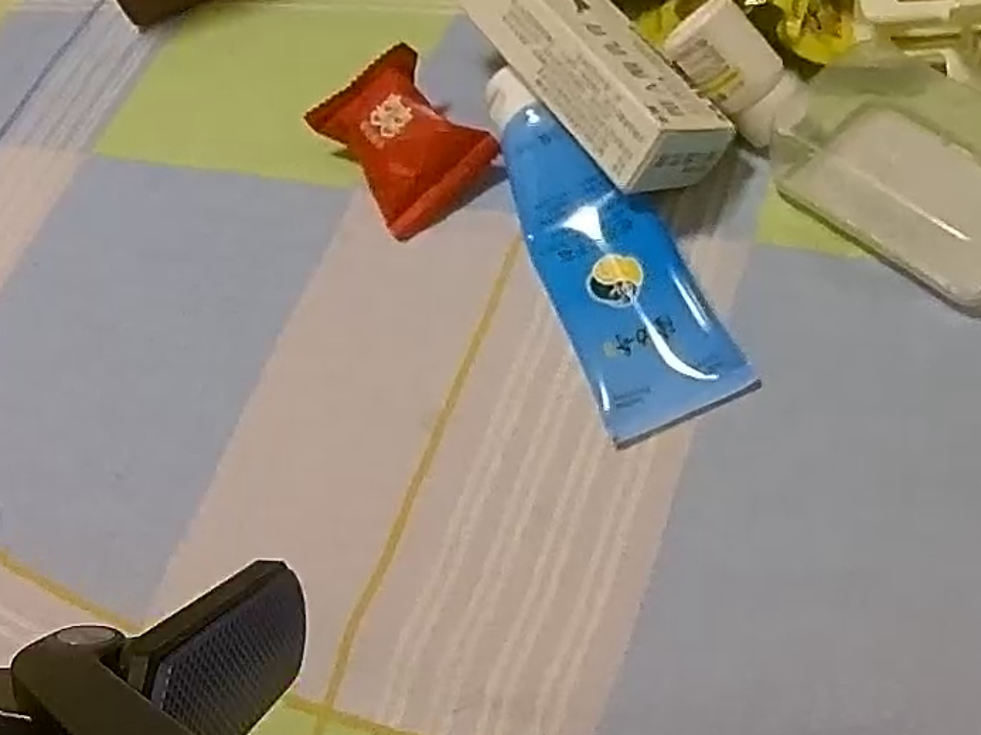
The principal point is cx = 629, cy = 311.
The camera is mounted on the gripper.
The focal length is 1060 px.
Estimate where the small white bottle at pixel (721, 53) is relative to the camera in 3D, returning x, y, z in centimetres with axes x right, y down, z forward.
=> (2.4, -8.5, 33.5)
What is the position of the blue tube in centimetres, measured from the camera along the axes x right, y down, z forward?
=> (0.4, 1.2, 31.7)
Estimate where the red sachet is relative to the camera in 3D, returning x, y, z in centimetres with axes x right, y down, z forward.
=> (-8.0, -5.6, 36.0)
